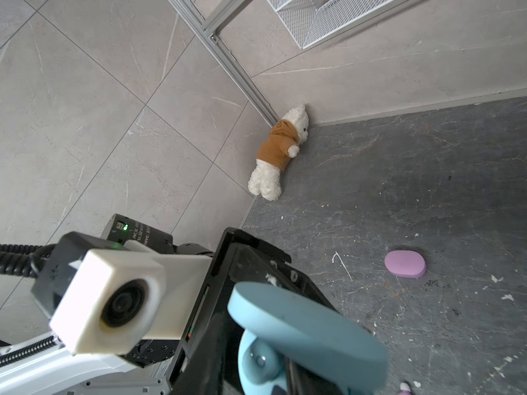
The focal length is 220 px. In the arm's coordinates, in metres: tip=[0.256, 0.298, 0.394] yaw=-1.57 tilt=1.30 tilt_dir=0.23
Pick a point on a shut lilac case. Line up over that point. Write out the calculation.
Shut lilac case: pixel (404, 264)
Going straight down, the gripper lands at: (258, 324)
Gap right in the picture ≈ 0.043 m
Gap up in the picture ≈ 0.158 m
Picture right, in the arm's axes = (cos(yaw), sin(yaw)) = (cos(-1.57), sin(-1.57)) = (0.001, -1.000)
Picture up, in the arm's axes = (-sin(yaw), cos(yaw)) = (1.000, 0.001)
Move = gap right × picture right + gap up × picture up = 0.043 × (0.001, -1.000) + 0.158 × (1.000, 0.001) = (0.158, -0.043) m
New position = tip + move = (0.256, 0.298) + (0.158, -0.043) = (0.414, 0.255) m
Length of the move = √(0.158² + (-0.043)²) = 0.164 m
Lined up before the move (within 0.02 m)? 0.164 ≥ 0.02, so no
